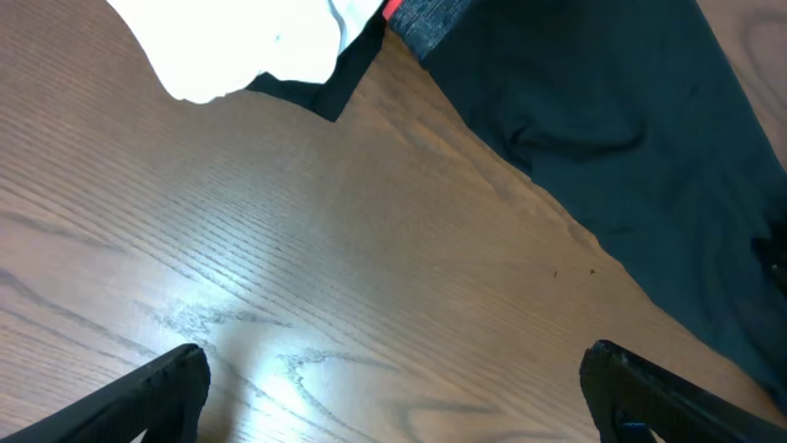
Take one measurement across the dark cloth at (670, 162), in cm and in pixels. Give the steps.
Physical size ≈ 18.6 cm
Opposite edges: (598, 238), (741, 88)
Apparent size = sqrt((741 - 598)^2 + (238 - 88)^2) = 207 px
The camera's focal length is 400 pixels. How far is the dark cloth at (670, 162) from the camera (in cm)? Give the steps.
Depth = focal length * physical size / apparent size = 400 * 18.6 / 207 = 35.9 cm
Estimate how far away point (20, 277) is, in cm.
30.3
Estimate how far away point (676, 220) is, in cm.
37.7
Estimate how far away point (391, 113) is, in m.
0.325
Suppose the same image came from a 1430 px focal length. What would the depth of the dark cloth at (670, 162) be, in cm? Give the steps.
Depth = focal length * physical size / apparent size = 1430 * 18.6 / 207 = 128.5 cm
